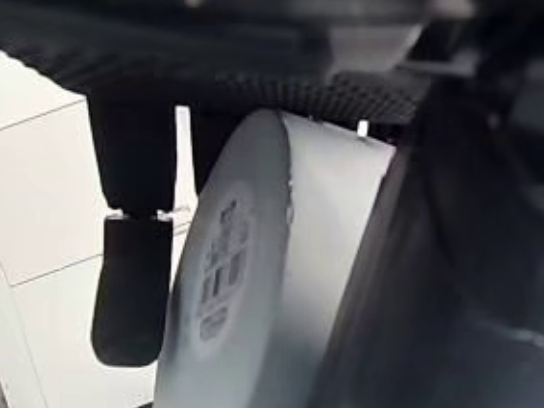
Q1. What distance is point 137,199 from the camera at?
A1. Approximately 15.0 centimeters.

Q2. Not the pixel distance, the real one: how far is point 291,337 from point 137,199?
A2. Approximately 8.0 centimeters.

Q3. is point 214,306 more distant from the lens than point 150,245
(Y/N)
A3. N.

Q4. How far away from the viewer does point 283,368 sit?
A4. Approximately 8.1 centimeters.

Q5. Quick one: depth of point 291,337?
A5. Approximately 8.1 centimeters.

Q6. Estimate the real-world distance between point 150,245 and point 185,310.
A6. Approximately 3.1 centimeters.

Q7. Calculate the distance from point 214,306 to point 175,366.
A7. Approximately 2.2 centimeters.

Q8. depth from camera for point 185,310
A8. Approximately 12.1 centimeters.

